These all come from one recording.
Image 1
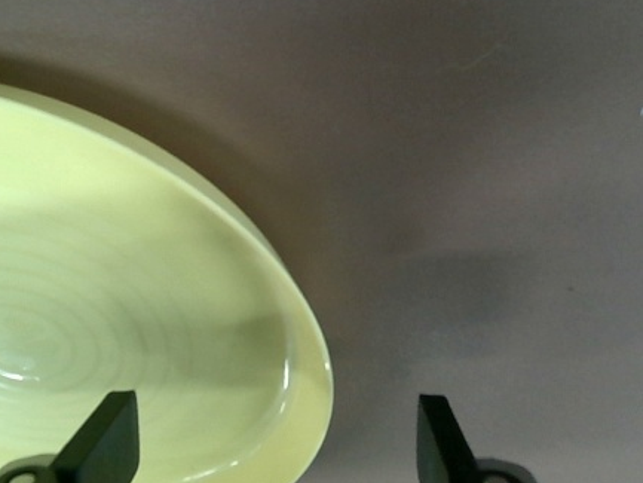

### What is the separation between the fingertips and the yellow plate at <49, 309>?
7.2 centimeters

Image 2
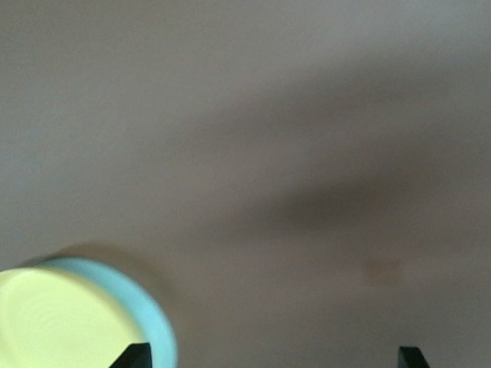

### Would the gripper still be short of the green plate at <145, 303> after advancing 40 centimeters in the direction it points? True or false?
false

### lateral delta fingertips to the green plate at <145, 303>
13.7 centimeters left

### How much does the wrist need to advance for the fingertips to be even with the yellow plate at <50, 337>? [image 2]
23.4 centimeters

